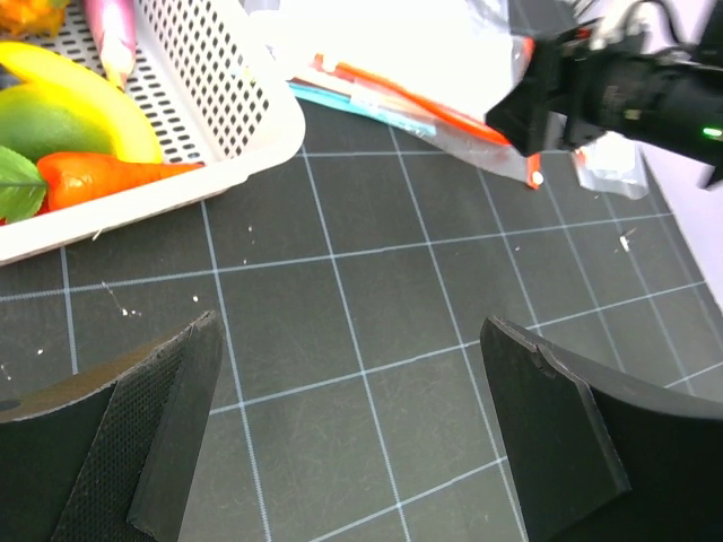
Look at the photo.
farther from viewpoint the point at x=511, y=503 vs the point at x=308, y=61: the point at x=308, y=61
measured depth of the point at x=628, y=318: 0.538 metres
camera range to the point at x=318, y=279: 0.393 metres
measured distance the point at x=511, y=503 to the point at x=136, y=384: 0.394 metres
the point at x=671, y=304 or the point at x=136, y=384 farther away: the point at x=671, y=304
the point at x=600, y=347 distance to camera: 0.503 metres
